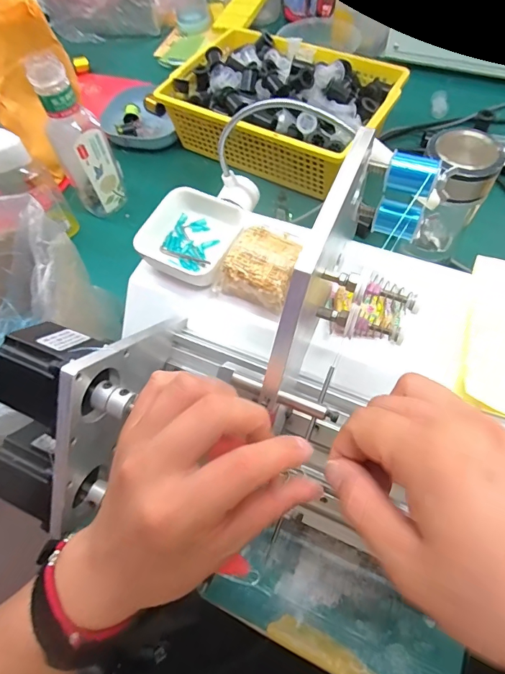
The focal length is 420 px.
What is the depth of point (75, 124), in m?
0.502
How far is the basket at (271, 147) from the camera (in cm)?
60.8
